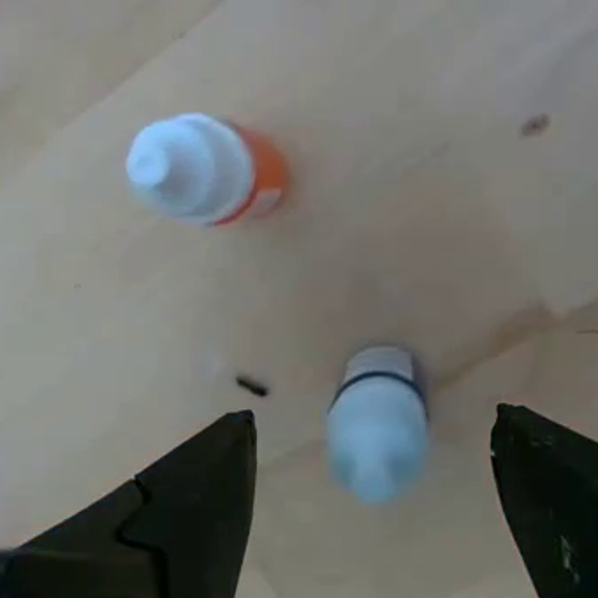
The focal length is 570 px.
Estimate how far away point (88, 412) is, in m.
0.14
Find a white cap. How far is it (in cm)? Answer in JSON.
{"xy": [190, 164], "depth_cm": 8.2}
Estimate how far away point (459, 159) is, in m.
0.12
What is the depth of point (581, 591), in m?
0.08
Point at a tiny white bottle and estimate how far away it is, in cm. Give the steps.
Location: (377, 412)
Opposite edges: (328, 425), (426, 425)
Span in pixels = 426 - 328 = 98 px
Actual span ≈ 1.6 cm
Distance = focal length · actual span / span in pixels = 570 · 1.6 / 98 = 9.3 cm
